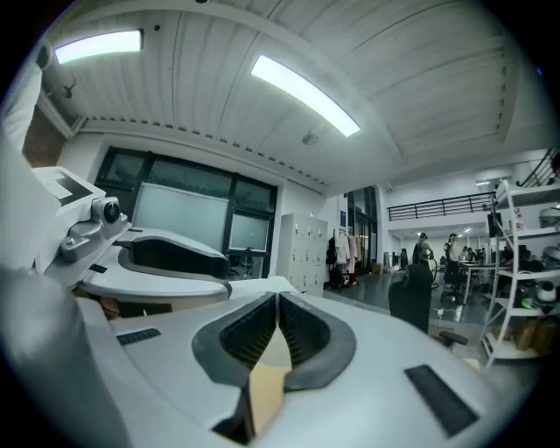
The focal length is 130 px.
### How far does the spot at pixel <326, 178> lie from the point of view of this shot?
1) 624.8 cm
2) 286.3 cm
2)

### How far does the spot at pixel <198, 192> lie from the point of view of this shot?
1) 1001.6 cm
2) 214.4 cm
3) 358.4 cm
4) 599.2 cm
2)

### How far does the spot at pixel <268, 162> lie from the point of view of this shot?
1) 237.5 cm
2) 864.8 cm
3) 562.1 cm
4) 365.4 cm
1)

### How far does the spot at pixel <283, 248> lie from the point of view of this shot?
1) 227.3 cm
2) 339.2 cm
1)

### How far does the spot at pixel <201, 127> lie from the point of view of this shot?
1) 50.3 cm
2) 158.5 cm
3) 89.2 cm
2)

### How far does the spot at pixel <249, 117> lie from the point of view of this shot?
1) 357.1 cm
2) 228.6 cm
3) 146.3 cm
3)

